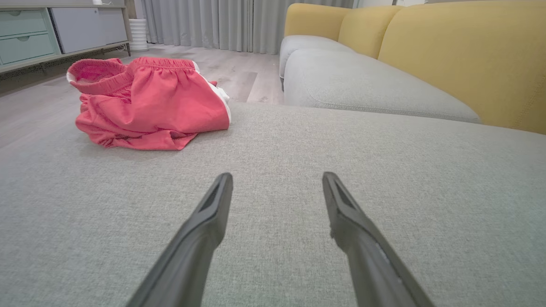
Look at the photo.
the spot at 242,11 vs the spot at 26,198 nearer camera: the spot at 26,198
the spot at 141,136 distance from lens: 0.281 meters
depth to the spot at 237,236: 0.182 meters
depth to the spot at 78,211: 0.193 meters
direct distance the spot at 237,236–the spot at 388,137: 0.267 meters
